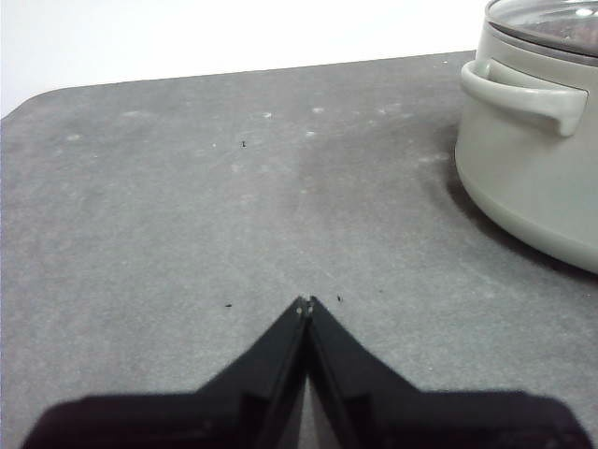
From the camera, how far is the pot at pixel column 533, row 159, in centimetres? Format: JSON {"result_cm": 25.2}
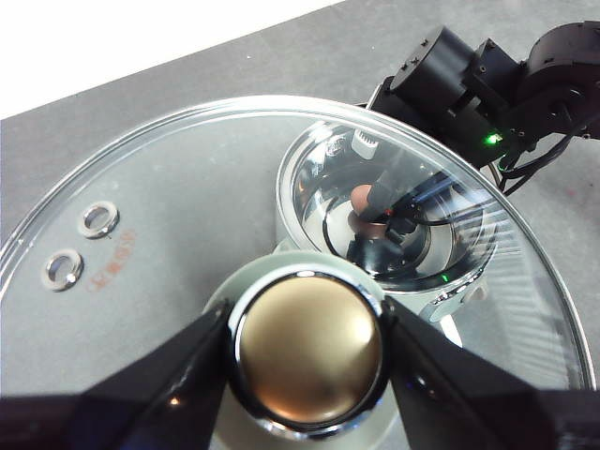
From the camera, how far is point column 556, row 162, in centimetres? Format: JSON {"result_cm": 63.3}
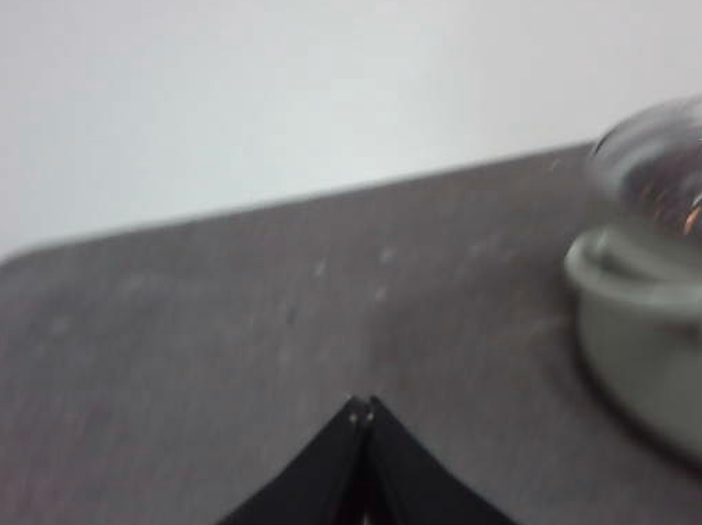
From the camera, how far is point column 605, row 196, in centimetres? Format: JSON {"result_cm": 31.8}
